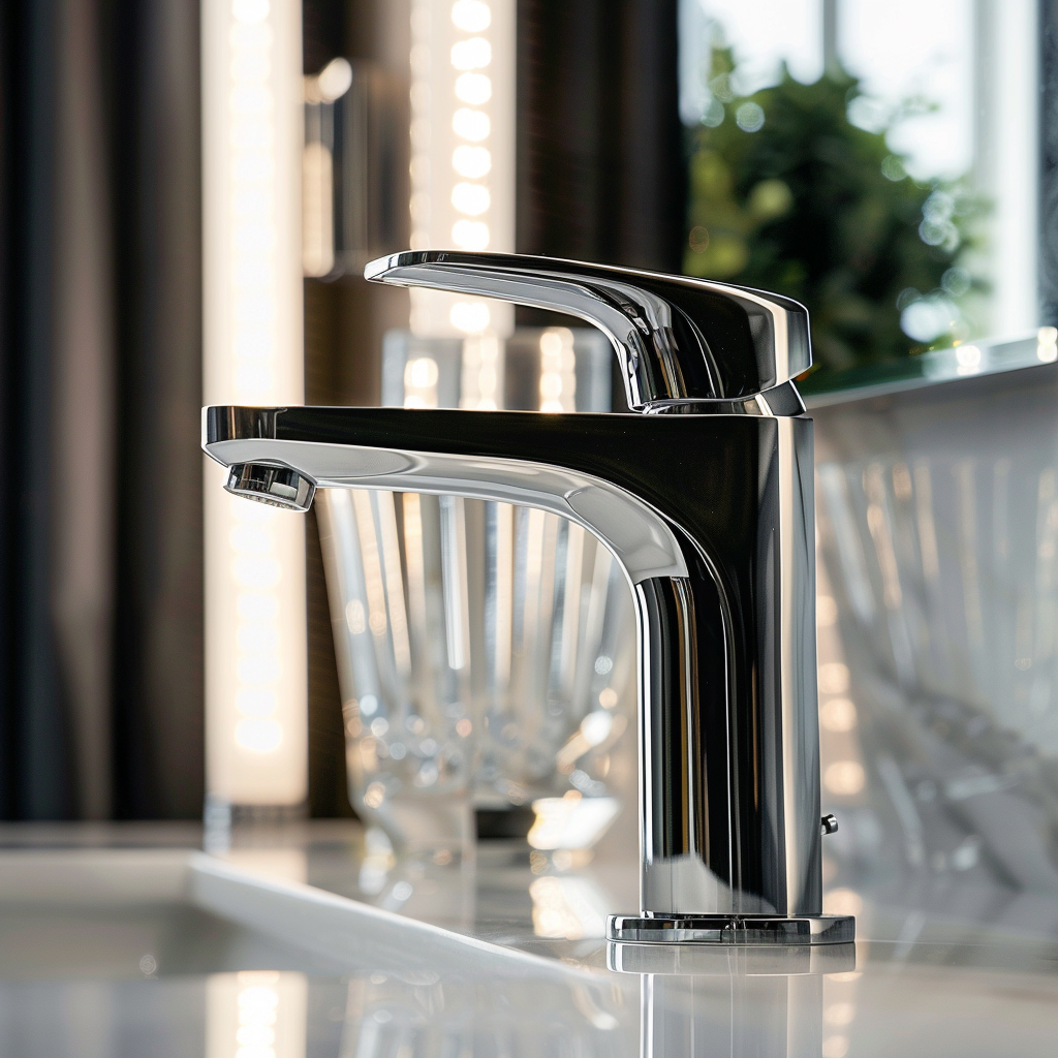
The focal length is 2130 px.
<question>Would the blurred glassware located at <478, 619> go between two walls 70 mm apart? Return a boolean.</question>
<answer>false</answer>
<question>how long the blurred glassware located at <478, 619> in real life
Roughly is fine.</question>
<answer>156 mm</answer>
<question>How far off is the faucet base plate located at <732, 929> from the chrome faucet located at <668, 541>? Roughly is fine.</question>
<answer>83 mm</answer>
